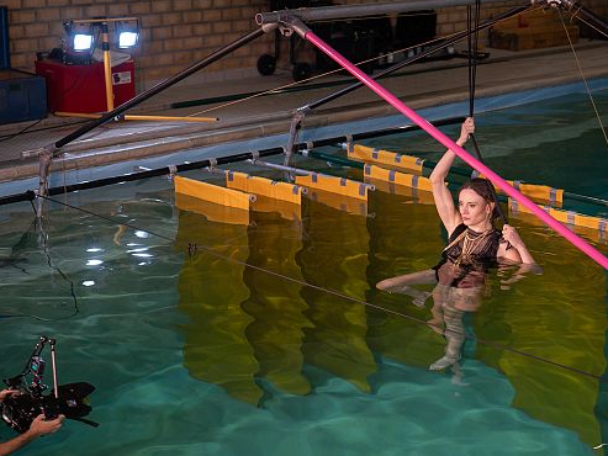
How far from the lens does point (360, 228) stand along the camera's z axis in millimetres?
9236

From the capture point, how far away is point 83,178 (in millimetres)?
11045

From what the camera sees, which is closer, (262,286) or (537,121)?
(262,286)

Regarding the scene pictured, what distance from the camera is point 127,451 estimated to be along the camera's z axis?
18.6ft

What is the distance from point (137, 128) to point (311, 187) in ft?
9.33

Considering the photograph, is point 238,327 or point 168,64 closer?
point 238,327

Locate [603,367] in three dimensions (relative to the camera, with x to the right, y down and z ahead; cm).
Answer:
(176, 82, 656)

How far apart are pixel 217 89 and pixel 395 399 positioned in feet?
30.8

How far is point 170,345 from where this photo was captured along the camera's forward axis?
23.0 feet

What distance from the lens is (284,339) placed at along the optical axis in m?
7.04

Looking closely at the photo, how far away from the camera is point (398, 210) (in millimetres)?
9792

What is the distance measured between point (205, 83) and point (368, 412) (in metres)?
10.2

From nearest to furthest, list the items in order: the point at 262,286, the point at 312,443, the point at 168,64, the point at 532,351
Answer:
1. the point at 312,443
2. the point at 532,351
3. the point at 262,286
4. the point at 168,64

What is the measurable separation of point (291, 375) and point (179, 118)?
258 inches

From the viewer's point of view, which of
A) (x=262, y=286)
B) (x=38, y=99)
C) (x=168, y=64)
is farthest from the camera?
(x=168, y=64)

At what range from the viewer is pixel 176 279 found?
8225 millimetres

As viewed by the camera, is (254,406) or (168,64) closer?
(254,406)

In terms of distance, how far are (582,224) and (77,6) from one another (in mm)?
7939

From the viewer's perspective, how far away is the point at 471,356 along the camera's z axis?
6.74m

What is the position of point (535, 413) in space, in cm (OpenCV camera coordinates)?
(125, 100, 602)

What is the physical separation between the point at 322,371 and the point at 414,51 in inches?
427

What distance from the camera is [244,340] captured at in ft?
23.1

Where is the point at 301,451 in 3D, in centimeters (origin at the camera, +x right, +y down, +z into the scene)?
(-1, 114, 564)
